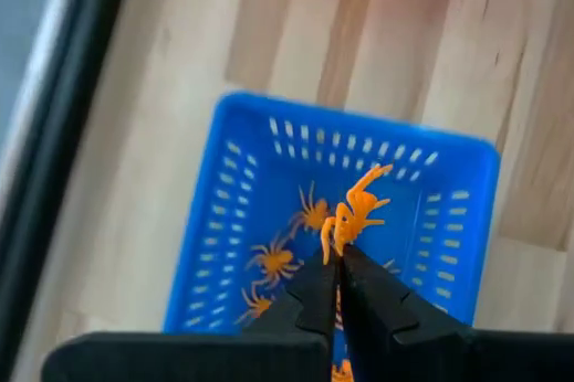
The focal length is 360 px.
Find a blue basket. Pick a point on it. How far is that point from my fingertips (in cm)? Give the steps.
Where the fingertips would meet: pixel (339, 264), depth ≈ 11.0 cm
Blue basket: pixel (240, 176), depth ≈ 17.3 cm
Ahead = object depth − fingertip depth = 17.3 − 11.0 = 6.3 cm
Right of the fingertips ≈ -4.2 cm
Down from the fingertips ≈ -3.1 cm
Straight-line distance = √(ahead² + right² + down²) = √(6.3² + (-4.2)² + (-3.1)²) = 8.2 cm
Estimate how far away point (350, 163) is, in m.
0.181
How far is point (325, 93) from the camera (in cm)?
20.3
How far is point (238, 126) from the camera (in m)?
0.155
